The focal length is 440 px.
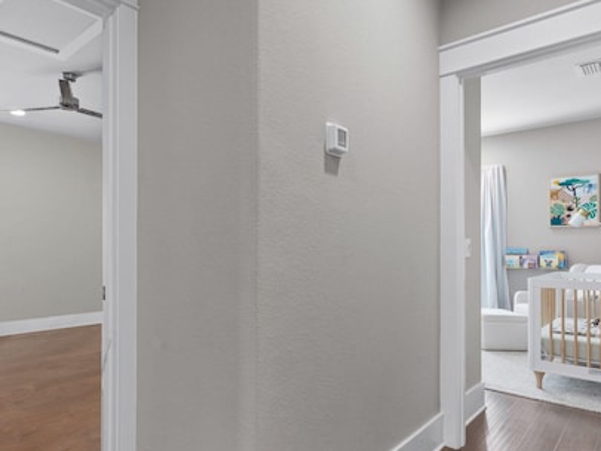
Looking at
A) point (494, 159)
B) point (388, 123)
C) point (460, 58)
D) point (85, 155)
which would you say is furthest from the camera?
point (494, 159)

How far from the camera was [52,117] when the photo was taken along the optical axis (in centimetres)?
467

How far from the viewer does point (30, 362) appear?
12.4 feet

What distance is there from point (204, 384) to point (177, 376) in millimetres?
147

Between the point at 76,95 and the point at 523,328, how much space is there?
4.93 m

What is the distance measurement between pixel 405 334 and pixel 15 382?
306 centimetres

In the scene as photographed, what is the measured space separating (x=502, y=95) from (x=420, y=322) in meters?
3.65

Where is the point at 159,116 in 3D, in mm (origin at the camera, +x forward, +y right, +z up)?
(1647, -546, 418)

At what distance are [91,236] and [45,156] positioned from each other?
1.22 metres

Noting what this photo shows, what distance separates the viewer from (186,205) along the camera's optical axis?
1.53 m

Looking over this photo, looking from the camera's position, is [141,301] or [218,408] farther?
[141,301]

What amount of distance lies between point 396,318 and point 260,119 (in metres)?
1.22

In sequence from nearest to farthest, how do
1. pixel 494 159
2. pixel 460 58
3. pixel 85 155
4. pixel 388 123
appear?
1. pixel 388 123
2. pixel 460 58
3. pixel 85 155
4. pixel 494 159

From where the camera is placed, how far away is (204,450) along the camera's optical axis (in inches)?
56.4

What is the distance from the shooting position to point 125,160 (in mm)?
1686

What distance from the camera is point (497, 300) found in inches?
261

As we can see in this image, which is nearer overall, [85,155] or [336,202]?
[336,202]

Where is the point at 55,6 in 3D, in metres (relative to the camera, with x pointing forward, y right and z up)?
(2.45, -1.44, 1.29)

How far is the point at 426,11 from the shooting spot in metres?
2.51

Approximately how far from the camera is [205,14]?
59.3 inches

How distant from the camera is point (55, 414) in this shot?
264 cm

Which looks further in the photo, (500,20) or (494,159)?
(494,159)

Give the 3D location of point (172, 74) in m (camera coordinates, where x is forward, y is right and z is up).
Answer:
(1.60, -0.48, 0.56)
